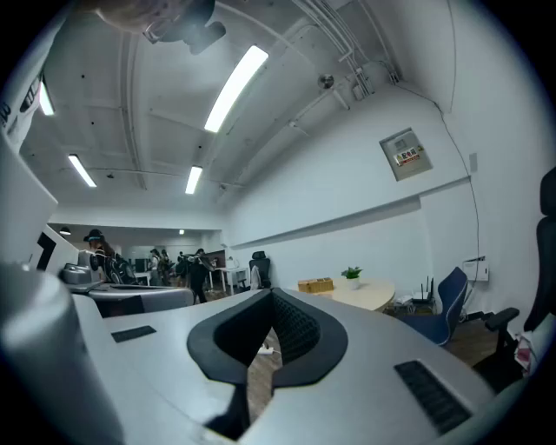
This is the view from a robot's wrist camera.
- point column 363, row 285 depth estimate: 0.93 meters.
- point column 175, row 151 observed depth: 2.24 meters.
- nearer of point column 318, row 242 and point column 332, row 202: Point column 332, row 202.
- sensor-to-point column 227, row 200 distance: 4.52 meters.
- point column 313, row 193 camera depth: 1.99 meters.
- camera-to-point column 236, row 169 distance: 3.15 meters.
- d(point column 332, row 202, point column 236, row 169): 2.53 meters.
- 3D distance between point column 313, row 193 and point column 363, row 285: 1.46 meters.
